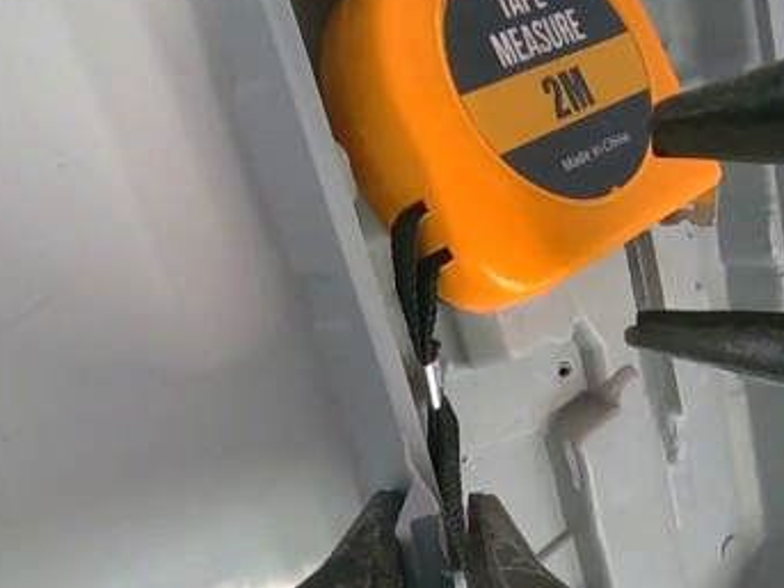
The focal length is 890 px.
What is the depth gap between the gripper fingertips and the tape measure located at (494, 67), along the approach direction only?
3 cm
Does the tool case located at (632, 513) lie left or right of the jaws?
right
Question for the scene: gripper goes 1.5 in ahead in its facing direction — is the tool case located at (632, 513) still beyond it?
no
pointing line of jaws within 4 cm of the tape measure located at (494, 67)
no
